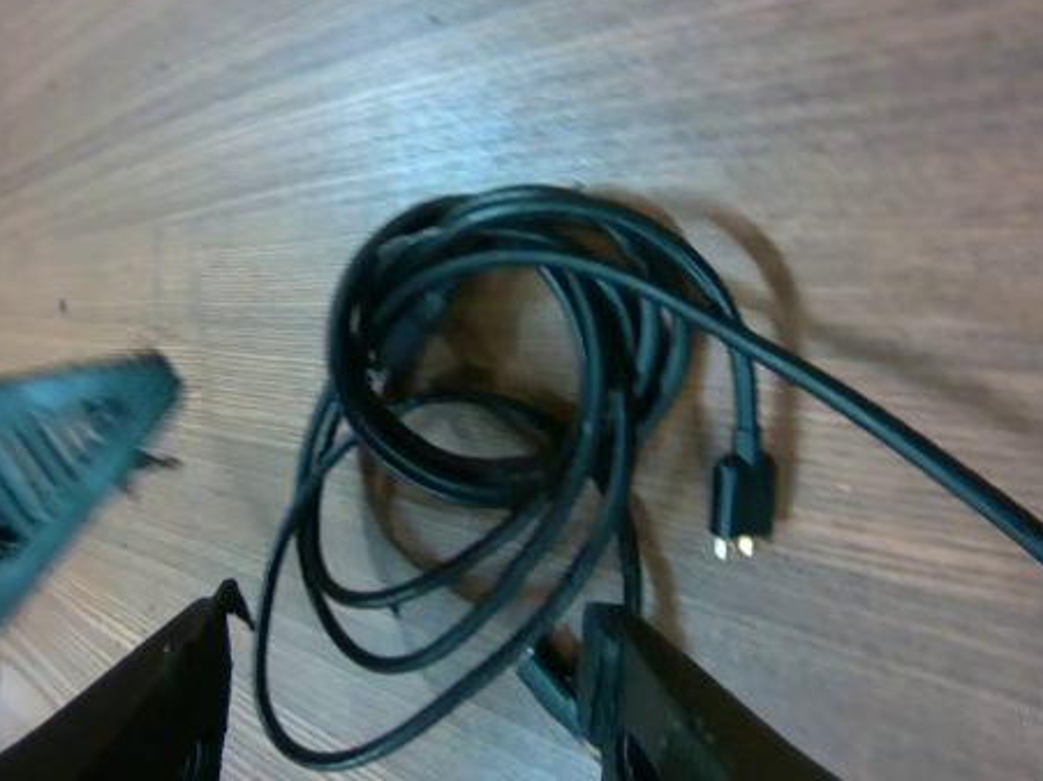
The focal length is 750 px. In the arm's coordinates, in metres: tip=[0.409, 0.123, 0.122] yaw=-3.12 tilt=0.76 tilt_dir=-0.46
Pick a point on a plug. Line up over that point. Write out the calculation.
Plug: pixel (743, 481)
Where the gripper would land: (730, 466)
Error right in the picture ≈ 0.003 m
Error up in the picture ≈ -0.004 m
Picture right, in the arm's axes = (cos(yaw), sin(yaw)) = (cos(-3.12), sin(-3.12)) = (-1.000, -0.022)
Picture up, in the arm's axes = (-sin(yaw), cos(yaw)) = (0.022, -1.000)
Move = error right · picture right + error up · picture up = 0.003 · (-1.000, -0.022) + (-0.004) · (0.022, -1.000) = (-0.003, 0.004) m
Target = tip + move = (0.409, 0.123) + (-0.003, 0.004) = (0.406, 0.127) m
Length of the move = √((-0.003)² + 0.004²) = 0.005 m
Lined up before the move (within 0.02 m)? 0.005 < 0.02, so yes
